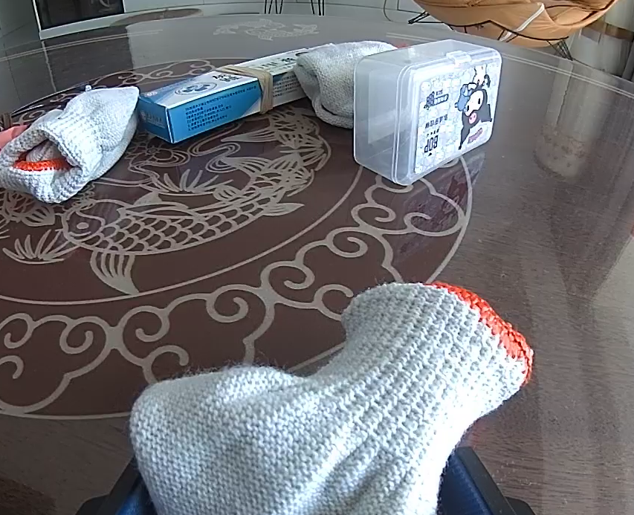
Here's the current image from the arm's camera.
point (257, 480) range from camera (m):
0.081
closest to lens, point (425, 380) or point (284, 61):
point (425, 380)
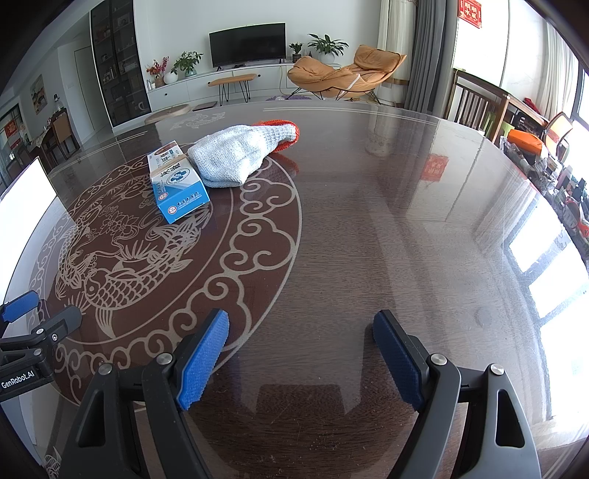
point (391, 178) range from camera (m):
0.210
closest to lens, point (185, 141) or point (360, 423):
point (360, 423)
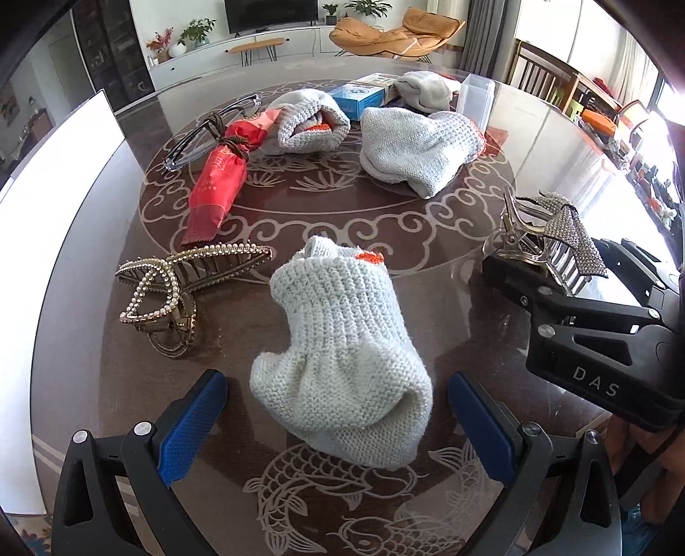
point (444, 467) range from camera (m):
0.095
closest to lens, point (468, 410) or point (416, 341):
point (468, 410)
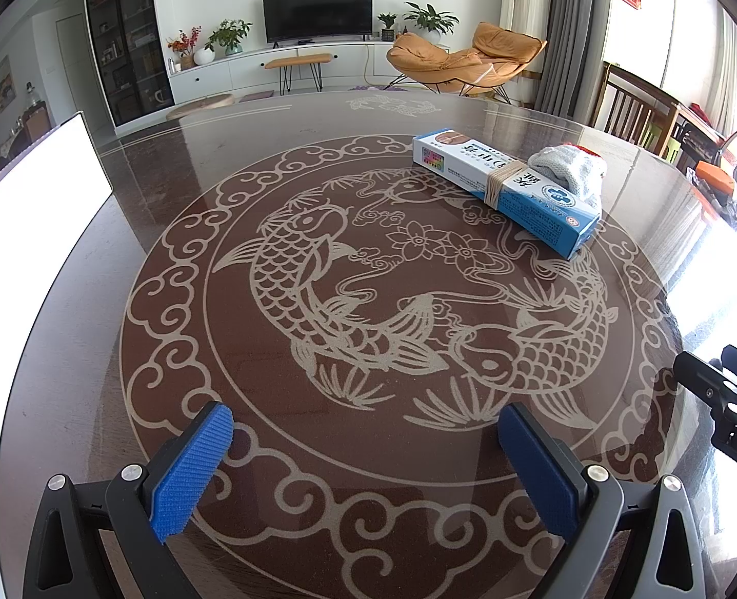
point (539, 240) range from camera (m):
0.182
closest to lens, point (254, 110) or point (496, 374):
point (496, 374)
